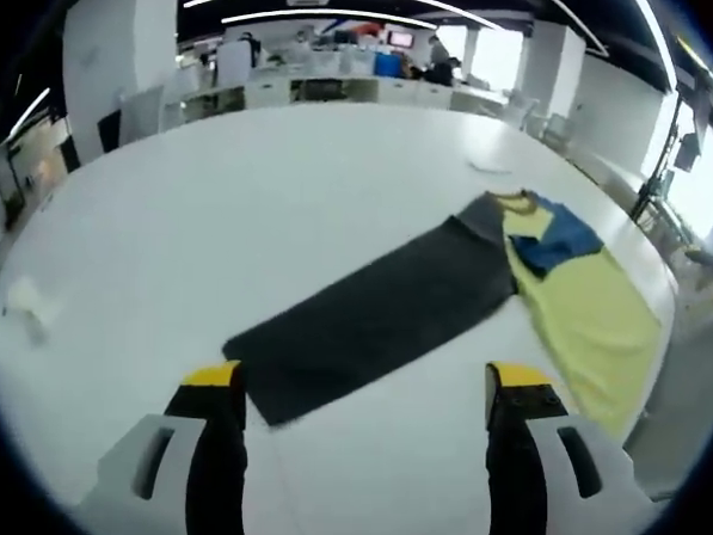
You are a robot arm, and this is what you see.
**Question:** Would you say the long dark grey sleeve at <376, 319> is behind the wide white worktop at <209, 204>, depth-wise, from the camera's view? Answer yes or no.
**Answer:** no

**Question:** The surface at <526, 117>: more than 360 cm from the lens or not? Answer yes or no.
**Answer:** no

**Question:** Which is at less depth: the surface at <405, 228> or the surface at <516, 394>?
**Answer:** surface at <516, 394>

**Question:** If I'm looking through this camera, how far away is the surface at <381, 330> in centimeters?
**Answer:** 22.3

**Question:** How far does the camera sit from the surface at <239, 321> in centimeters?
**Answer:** 21.6

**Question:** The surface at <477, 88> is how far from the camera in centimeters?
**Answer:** 302.5

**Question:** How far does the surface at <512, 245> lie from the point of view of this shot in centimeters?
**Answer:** 30.9

